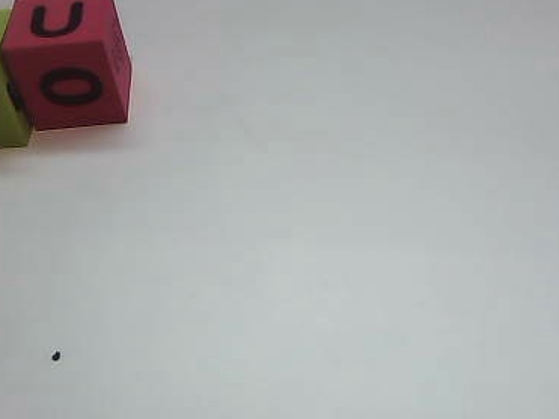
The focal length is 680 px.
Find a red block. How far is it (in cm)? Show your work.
Pixel: (62, 48)
Edges: (6, 65), (127, 53)
Size in the image = √((127 − 6)² + (65 − 53)²) = 122 px
Physical size ≈ 6.4 cm
Depth = focal length × physical size ÷ size in the image = 680 × 6.4 ÷ 122 = 35.7 cm
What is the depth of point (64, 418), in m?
0.267
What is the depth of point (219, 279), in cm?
30.7
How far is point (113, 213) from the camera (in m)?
0.336
